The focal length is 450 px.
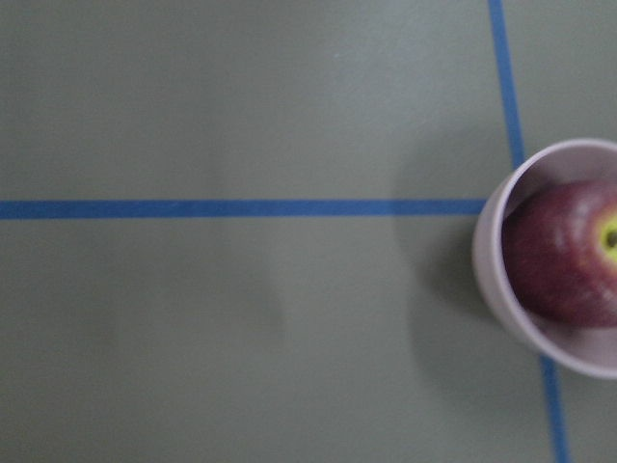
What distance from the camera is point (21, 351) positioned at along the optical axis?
0.736 ft

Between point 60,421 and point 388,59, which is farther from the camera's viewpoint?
point 388,59

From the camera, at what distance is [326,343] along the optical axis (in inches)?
9.88

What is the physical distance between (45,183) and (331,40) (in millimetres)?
181

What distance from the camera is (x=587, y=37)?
30.0 cm

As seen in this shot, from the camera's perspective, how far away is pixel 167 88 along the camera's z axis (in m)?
0.255

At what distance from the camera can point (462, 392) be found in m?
0.259

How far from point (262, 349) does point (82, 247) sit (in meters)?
0.111

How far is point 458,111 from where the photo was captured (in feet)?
0.914

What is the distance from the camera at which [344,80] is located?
27.0cm

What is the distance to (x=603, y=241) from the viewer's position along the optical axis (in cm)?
22.6

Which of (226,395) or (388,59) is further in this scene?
(388,59)

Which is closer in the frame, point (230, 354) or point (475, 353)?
point (230, 354)

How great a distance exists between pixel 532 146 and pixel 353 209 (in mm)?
126

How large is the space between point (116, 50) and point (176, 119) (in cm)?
5.2

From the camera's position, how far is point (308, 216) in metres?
0.258

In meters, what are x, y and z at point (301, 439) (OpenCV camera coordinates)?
(-0.004, 0.111, 0.242)

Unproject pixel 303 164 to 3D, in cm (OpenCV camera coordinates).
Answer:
(-0.3, -4.0, 26.0)

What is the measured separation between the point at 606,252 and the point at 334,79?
175mm

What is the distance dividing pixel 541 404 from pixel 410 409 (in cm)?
8.3

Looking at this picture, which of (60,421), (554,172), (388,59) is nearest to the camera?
(60,421)

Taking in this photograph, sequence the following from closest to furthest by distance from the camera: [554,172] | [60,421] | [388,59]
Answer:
[60,421], [554,172], [388,59]

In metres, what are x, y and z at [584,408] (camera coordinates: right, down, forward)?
(0.167, 0.106, 0.270)
